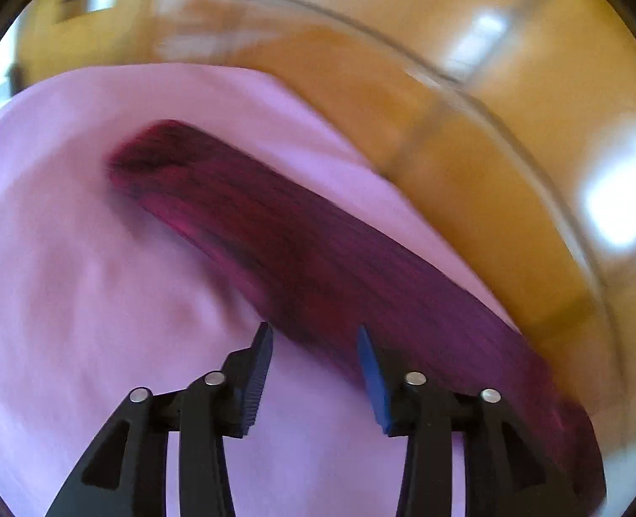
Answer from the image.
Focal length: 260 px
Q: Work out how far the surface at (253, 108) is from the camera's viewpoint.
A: Around 0.251 meters
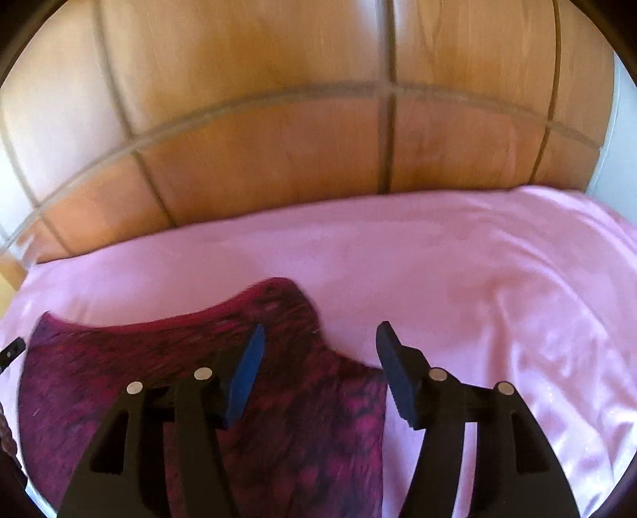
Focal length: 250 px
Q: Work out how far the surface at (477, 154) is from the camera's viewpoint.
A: Around 0.394 meters
